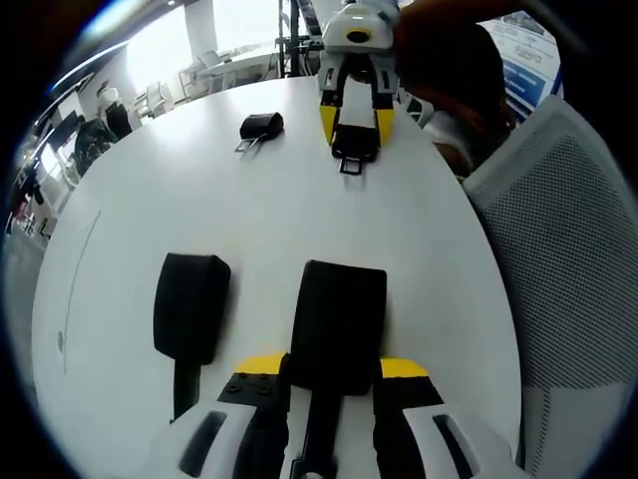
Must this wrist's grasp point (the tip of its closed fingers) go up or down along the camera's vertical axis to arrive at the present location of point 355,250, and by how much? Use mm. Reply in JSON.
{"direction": "up", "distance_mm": 61}

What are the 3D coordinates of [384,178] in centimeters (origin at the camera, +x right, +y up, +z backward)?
(5.6, 7.6, -19.7)

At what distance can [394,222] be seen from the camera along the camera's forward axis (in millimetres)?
170

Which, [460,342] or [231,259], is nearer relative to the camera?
[460,342]

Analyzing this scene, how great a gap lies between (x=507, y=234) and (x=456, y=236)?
73mm

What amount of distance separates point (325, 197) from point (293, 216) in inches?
1.34

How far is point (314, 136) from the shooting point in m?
0.234

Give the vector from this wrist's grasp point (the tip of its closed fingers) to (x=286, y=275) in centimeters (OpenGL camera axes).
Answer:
(-3.3, 4.3, -3.1)

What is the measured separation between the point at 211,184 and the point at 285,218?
0.345ft

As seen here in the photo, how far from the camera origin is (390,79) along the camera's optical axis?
0.178 metres

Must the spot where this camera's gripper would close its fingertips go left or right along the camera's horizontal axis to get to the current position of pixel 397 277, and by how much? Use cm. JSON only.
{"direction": "right", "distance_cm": 4.6}

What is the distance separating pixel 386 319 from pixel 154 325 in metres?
0.161

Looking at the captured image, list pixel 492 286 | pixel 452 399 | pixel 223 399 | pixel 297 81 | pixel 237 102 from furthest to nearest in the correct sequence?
pixel 297 81, pixel 237 102, pixel 492 286, pixel 452 399, pixel 223 399

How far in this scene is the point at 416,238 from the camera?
0.163m

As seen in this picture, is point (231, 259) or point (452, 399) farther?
point (231, 259)

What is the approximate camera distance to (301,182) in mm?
192

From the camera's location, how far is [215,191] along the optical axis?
19.0cm

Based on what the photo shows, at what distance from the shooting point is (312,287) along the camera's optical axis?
0.117 metres

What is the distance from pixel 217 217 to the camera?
17.3cm

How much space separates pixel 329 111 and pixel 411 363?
0.247 metres

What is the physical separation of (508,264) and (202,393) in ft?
0.952

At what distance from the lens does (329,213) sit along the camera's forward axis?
0.569 ft

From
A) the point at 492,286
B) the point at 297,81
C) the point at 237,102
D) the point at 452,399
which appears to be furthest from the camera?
the point at 297,81

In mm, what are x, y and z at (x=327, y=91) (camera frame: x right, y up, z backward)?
(-1, 190, -193)

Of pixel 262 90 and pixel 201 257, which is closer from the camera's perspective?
pixel 201 257

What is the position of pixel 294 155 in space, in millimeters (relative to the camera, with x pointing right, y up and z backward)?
(-38, 110, -213)

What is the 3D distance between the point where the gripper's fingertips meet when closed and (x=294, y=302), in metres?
0.043
